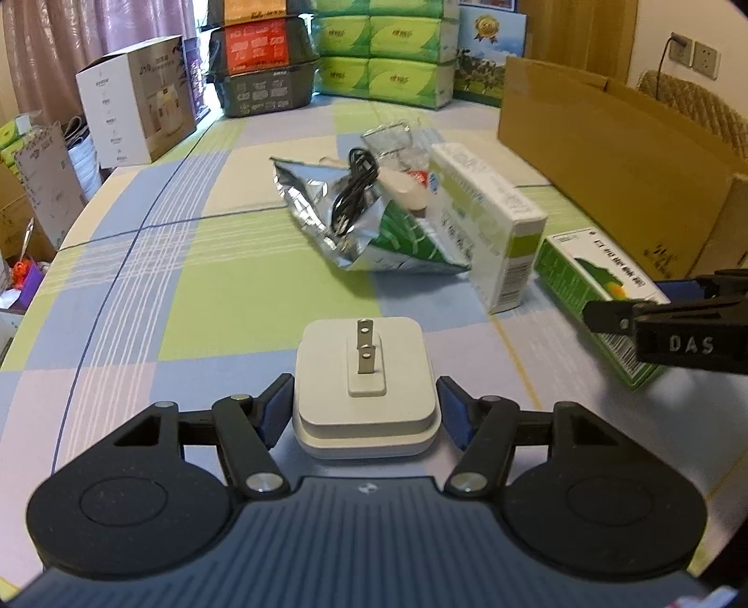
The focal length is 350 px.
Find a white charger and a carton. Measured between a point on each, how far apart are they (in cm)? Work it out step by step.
White charger: at (364, 391), depth ~ 12.8 cm
Carton: at (658, 182), depth ~ 20.3 cm
Gap across the image ~ 27.6 cm
Depth gap = 20.3 - 12.8 = 7.5 cm
Distance = sqrt(gap across the image**2 + depth gap**2) = sqrt(27.6**2 + 7.5**2) = 28.6 cm
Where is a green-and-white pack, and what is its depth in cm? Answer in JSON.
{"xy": [476, 212], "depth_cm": 20.5}
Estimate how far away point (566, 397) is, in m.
0.170
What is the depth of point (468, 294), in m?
0.231
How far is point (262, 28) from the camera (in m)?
0.422
